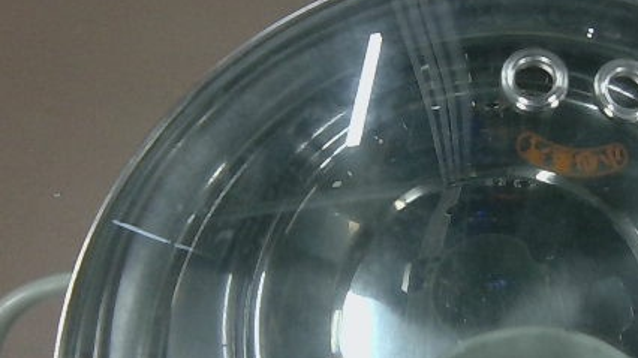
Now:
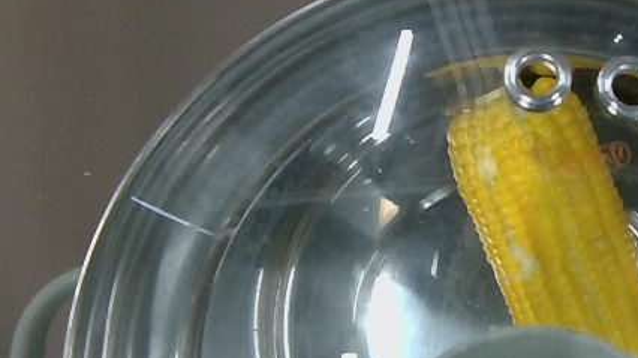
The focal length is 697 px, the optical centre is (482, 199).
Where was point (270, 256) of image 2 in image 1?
[241, 269]
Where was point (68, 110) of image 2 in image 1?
[34, 134]
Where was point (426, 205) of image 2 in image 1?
[399, 207]
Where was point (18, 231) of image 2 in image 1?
out of view
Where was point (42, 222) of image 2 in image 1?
[14, 250]
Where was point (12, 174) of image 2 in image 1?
out of view
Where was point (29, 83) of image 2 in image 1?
out of view
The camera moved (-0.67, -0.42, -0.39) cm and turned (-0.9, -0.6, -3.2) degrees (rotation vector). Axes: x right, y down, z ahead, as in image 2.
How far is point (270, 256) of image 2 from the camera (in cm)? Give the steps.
In image 1: (241, 269)
Lens distortion: small
With the camera's turn undone = (241, 269) rotated by (0.9, 0.6, 3.2) degrees = (246, 244)
Parallax in x = 246 - 270 = -24 px
Pixels from centre = 246 - 482 = -236 px
Depth = (focal length · move right - pixels from centre · move ahead) / parallax = (697 · (-0.67) - (-236) · (-0.39)) / (-24) = (-466.99 - 92.04) / (-24) = -559.03 / (-24) = 23.3 cm
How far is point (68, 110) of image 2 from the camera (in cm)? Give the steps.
In image 1: (34, 134)
Lens distortion: small
With the camera's turn undone = (34, 134) rotated by (0.9, 0.6, 3.2) degrees = (48, 99)
Parallax in x = 48 - 68 = -20 px
Pixels from centre = 48 - 482 = -434 px
Depth = (focal length · move right - pixels from centre · move ahead) / parallax = (697 · (-0.67) - (-434) · (-0.39)) / (-20) = (-466.99 - 169.26) / (-20) = -636.25 / (-20) = 31.8 cm
